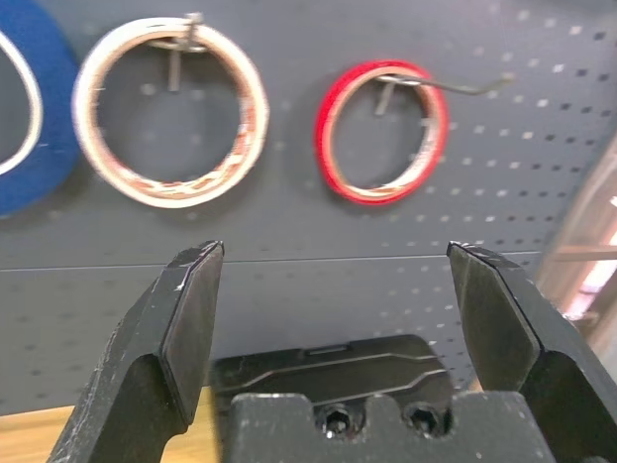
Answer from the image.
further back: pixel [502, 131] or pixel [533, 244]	pixel [533, 244]
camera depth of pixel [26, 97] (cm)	18.0
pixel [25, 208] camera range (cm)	20.5
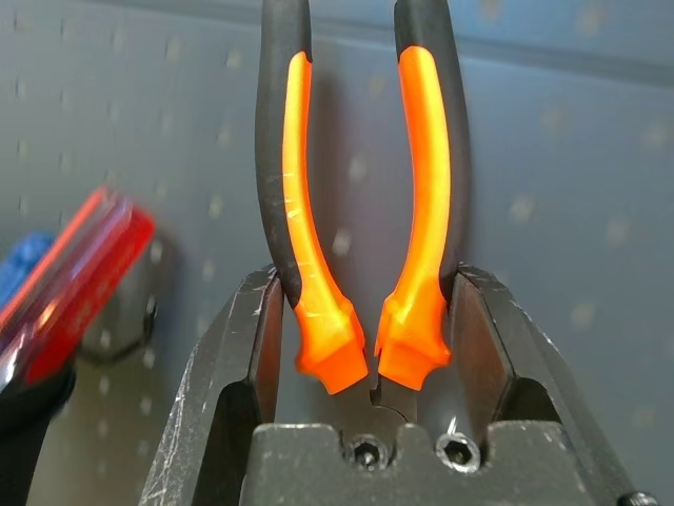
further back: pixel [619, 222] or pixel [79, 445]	pixel [79, 445]
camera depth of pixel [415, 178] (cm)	12.3
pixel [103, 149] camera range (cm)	16.6
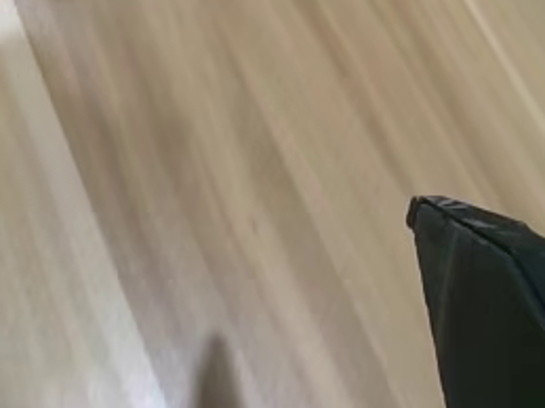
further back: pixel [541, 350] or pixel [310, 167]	pixel [310, 167]
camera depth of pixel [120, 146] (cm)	22.9
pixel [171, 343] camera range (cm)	21.3
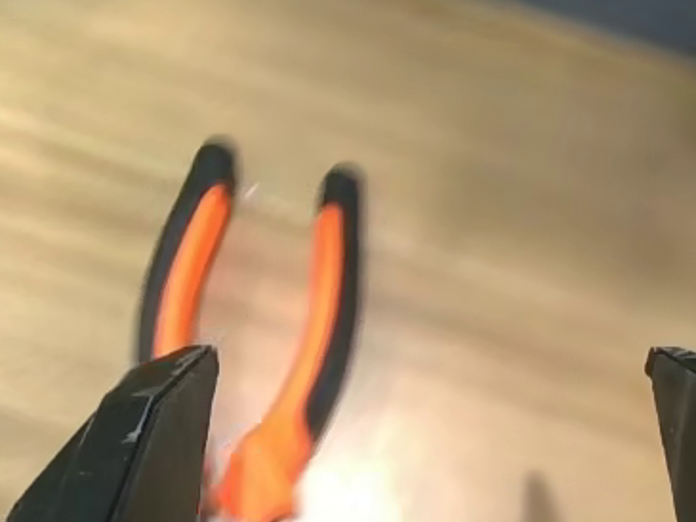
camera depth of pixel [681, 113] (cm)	23.7
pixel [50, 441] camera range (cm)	19.0
